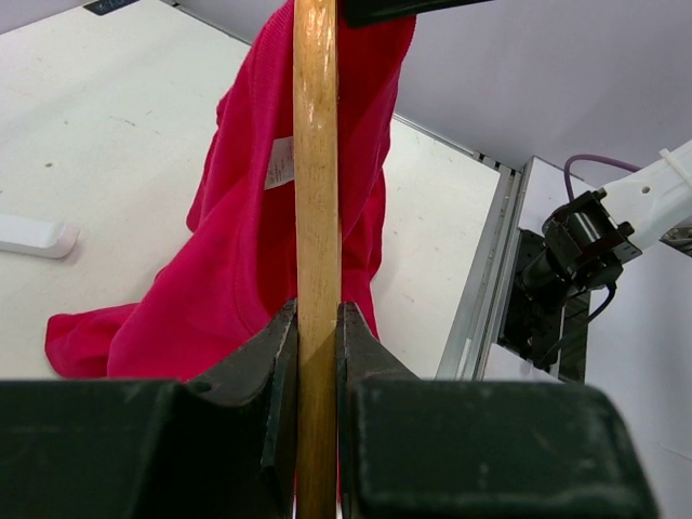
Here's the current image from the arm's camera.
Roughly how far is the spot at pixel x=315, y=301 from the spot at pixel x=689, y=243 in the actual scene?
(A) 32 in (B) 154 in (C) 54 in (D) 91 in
A
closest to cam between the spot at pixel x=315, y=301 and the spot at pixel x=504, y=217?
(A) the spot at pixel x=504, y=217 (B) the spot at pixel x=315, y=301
B
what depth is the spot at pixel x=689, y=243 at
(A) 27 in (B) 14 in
A
